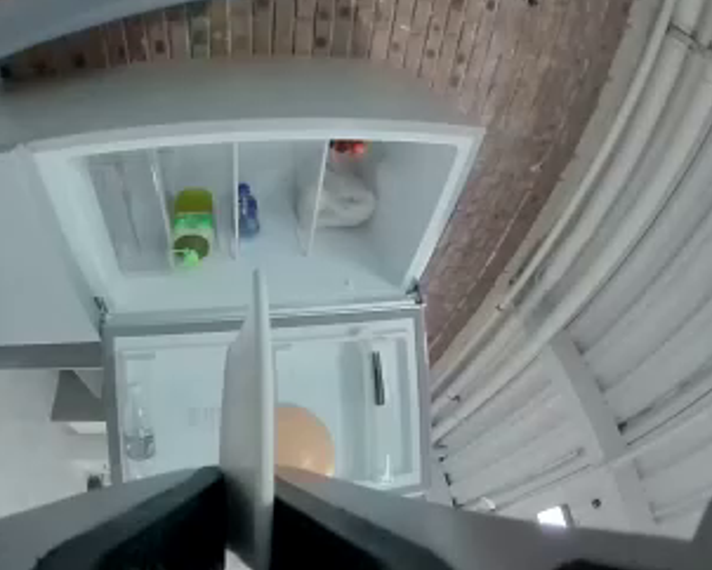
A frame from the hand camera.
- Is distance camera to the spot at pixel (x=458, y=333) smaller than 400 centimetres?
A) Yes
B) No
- A)
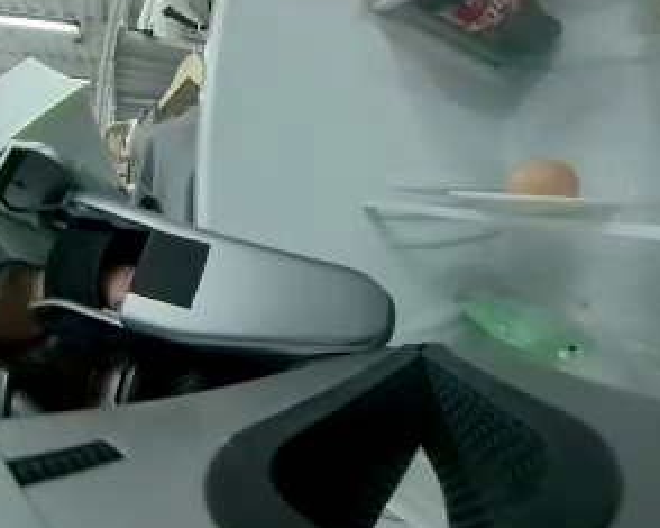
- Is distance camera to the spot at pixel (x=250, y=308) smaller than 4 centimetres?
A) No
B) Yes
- A)
